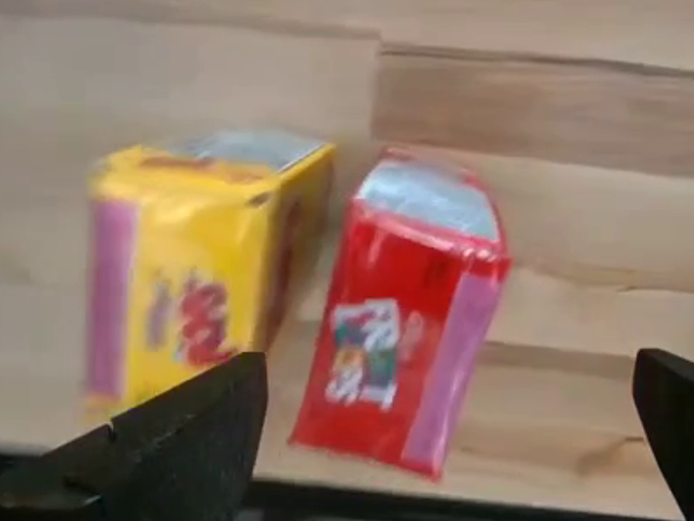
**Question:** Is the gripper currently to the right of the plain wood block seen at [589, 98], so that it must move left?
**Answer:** I can't find the plain wood block in this picture.

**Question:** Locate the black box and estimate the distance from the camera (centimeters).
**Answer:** I don't see the black box anywhere in the frame.

**Question:** Compute the distance from the fingertips to the red box. In centimeters, please. No need to be exact.
**Answer:** 3 centimetres

**Question:** Do you have the yellow box in sight?
**Answer:** yes

